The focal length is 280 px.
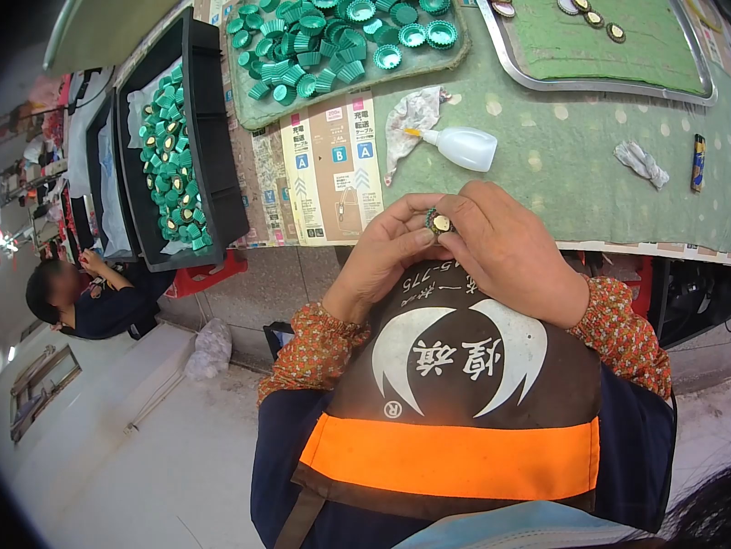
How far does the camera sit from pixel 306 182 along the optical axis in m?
0.374

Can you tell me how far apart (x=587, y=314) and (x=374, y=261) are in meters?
0.214

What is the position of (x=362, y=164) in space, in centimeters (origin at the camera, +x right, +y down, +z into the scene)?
(-0.5, -13.8, 33.4)

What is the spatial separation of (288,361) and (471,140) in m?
0.355

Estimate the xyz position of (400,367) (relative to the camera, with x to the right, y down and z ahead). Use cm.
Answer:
(3.0, 8.1, 23.5)

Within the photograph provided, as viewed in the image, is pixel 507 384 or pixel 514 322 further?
pixel 514 322

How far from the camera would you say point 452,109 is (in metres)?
0.268

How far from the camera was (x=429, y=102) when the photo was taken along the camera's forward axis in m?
0.267

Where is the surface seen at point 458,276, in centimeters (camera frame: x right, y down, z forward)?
(9.5, 0.2, 27.8)

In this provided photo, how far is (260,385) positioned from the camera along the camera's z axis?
0.384 metres

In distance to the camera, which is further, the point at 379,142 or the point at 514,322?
the point at 379,142

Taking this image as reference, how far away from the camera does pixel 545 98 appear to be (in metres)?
0.220

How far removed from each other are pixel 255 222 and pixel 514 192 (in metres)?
0.390

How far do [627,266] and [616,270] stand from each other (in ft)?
0.189

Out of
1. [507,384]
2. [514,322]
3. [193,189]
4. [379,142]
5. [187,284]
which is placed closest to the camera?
[507,384]

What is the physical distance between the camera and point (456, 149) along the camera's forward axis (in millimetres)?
266

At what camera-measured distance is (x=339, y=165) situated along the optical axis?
346 millimetres

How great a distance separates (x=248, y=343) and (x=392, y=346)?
6.420 feet

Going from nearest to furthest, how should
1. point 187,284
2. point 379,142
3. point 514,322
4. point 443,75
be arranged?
point 514,322 < point 443,75 < point 379,142 < point 187,284

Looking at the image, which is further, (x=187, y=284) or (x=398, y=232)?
(x=187, y=284)

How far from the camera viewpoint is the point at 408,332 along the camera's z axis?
0.262 meters

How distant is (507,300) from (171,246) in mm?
642

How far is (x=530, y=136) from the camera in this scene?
0.248 m
